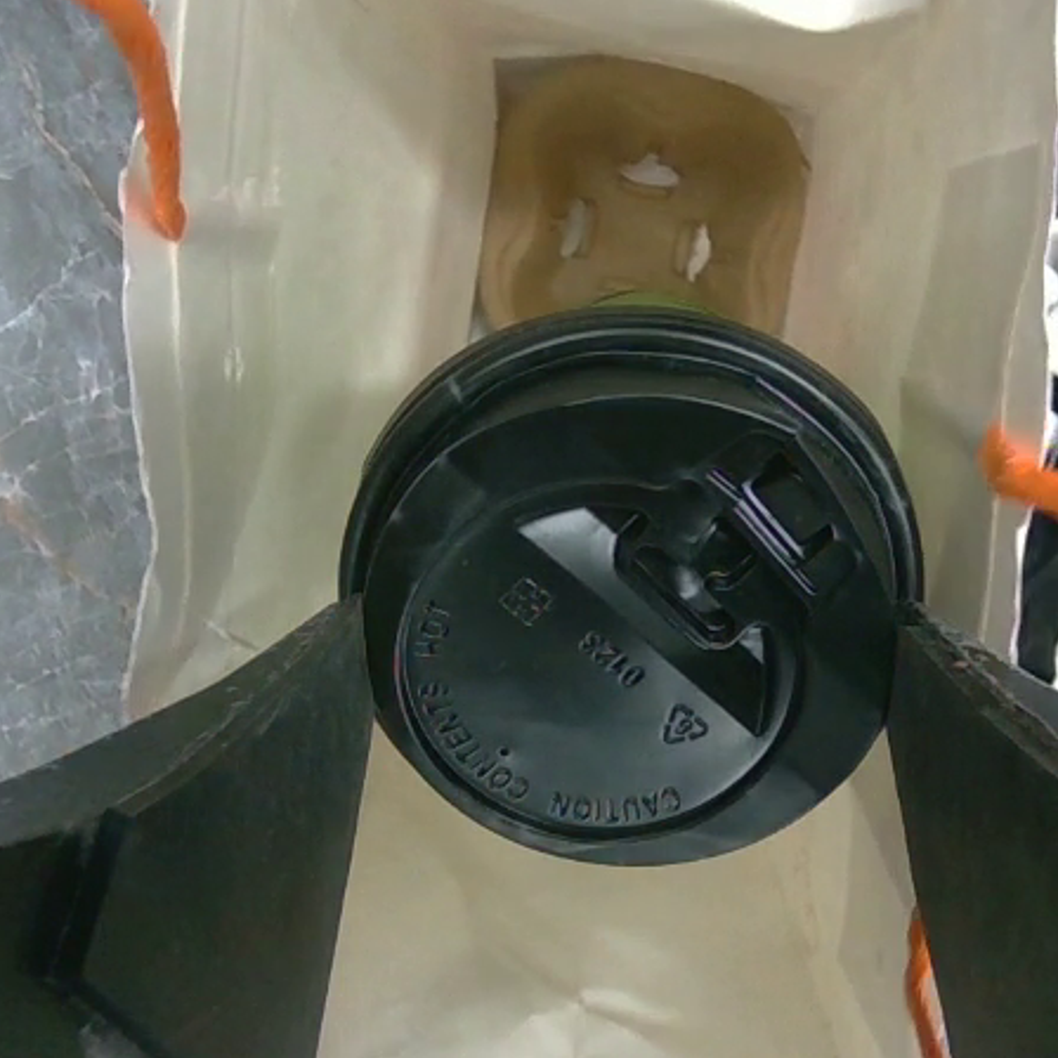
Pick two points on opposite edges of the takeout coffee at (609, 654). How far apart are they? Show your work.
Physical size ≈ 8.4 cm
Edges: (564, 857), (685, 317)
Size in the image = √((685 - 564)² + (857 - 317)²) = 553 px
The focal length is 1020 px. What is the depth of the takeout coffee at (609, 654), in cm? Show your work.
Depth = focal length × physical size / size in the image = 1020 × 8.4 / 553 = 15.5 cm
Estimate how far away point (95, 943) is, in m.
0.07
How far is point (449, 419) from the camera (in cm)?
14.1
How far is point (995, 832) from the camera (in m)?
0.10
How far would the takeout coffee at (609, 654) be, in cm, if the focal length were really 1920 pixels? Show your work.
Depth = focal length × physical size / size in the image = 1920 × 8.4 / 553 = 29.2 cm
